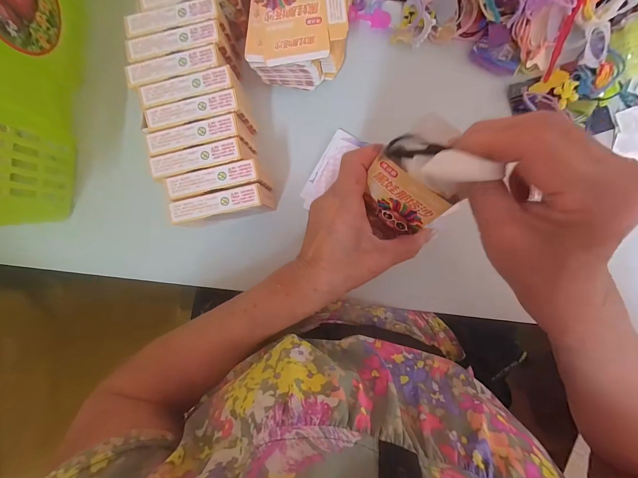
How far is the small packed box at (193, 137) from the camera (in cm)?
29.5
